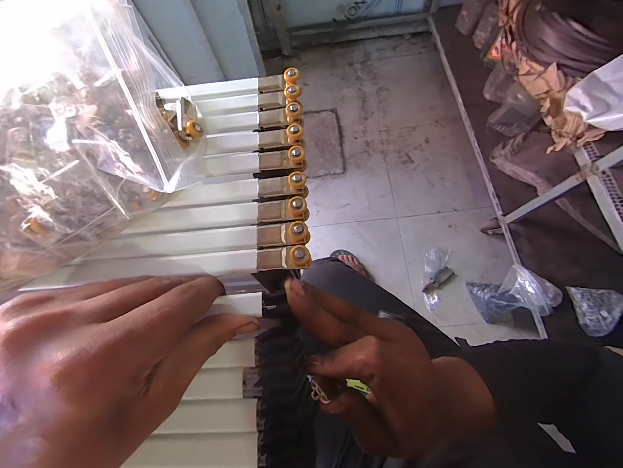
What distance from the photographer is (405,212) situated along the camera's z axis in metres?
1.250

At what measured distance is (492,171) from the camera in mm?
1093

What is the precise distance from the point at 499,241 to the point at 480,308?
1.065 feet

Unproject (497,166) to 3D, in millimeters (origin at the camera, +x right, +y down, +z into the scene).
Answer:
(758, -274, 1071)

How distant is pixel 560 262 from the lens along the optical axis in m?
0.988

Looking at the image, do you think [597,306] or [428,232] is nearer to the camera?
[597,306]

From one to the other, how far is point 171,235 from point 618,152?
94.1 cm

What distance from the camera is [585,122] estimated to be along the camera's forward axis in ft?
2.144

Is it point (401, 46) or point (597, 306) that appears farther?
point (401, 46)

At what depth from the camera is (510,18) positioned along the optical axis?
2.667 feet

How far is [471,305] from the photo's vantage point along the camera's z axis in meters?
1.112

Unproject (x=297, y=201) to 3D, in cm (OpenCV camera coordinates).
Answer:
(-0.9, -2.2, 17.9)

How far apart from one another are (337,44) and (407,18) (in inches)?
15.55

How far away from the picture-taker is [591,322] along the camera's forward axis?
0.853 metres

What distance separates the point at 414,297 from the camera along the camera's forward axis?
114.2 centimetres

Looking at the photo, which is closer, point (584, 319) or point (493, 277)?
point (584, 319)

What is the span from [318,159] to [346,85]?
0.501m

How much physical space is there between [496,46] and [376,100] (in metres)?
0.536

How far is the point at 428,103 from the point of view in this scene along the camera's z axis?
4.773ft

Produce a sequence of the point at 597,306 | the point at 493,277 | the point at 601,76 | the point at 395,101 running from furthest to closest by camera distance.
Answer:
the point at 395,101
the point at 493,277
the point at 597,306
the point at 601,76

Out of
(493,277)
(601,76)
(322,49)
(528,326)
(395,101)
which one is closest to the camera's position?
(601,76)

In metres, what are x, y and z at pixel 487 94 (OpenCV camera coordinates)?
(0.777, -0.616, 1.159)

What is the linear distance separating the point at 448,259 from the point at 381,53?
123.7 centimetres
